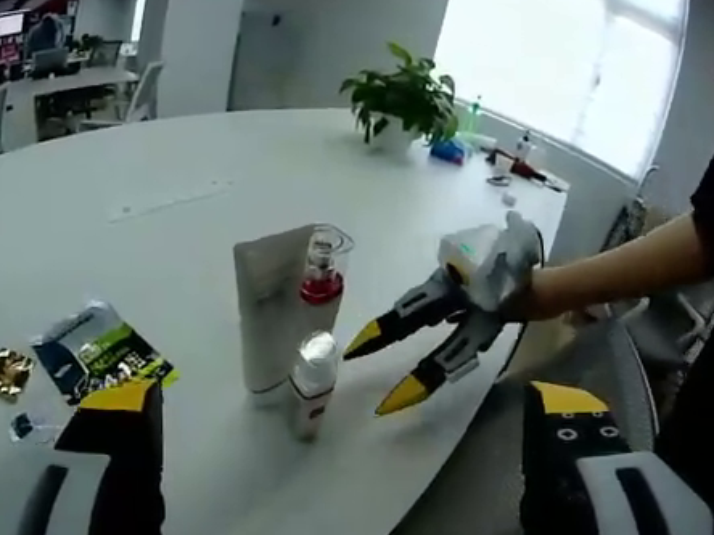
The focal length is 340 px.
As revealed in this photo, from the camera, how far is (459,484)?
0.269 m

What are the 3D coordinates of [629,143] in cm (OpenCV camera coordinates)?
(186.1, -77.2, 163.3)

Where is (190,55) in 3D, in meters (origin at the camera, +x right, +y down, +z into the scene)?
(-1.426, -1.789, 2.239)

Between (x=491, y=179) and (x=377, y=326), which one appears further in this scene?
(x=491, y=179)

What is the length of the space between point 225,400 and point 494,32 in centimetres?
266.7

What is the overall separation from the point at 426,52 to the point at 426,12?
0.352 metres

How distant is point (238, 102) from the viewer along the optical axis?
357.0 centimetres

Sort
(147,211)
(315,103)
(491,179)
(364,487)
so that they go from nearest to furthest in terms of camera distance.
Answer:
(364,487)
(147,211)
(491,179)
(315,103)

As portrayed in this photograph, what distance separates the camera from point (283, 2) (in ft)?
8.896

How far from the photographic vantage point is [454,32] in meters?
2.057

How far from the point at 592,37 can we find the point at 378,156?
1989 mm

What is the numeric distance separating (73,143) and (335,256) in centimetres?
94.6

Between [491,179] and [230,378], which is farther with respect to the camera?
[491,179]

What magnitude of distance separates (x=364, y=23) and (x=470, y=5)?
0.969 m

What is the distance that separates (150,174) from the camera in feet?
2.011

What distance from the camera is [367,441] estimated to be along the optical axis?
29.6 cm

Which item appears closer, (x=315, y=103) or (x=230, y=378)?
(x=230, y=378)

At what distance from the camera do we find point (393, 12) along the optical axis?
2.216m

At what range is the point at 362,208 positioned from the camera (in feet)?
2.290

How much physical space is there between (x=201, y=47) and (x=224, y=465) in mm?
3133

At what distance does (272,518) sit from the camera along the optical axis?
21.5 cm

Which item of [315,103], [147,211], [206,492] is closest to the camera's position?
[206,492]

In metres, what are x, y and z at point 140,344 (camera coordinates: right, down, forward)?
(-0.229, 0.088, 0.305)
